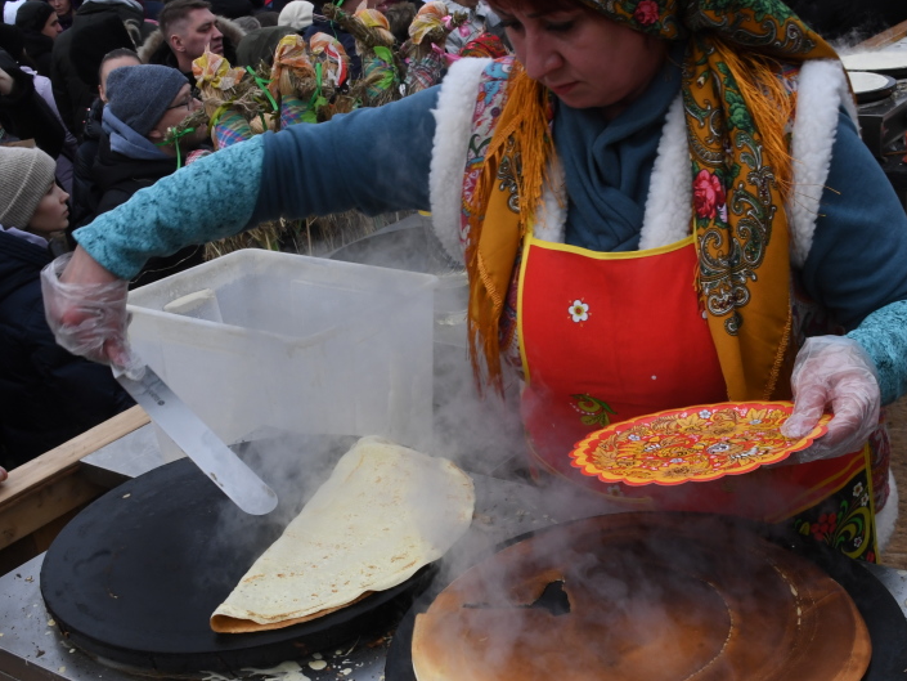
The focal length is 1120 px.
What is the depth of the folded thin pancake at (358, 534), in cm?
155.4
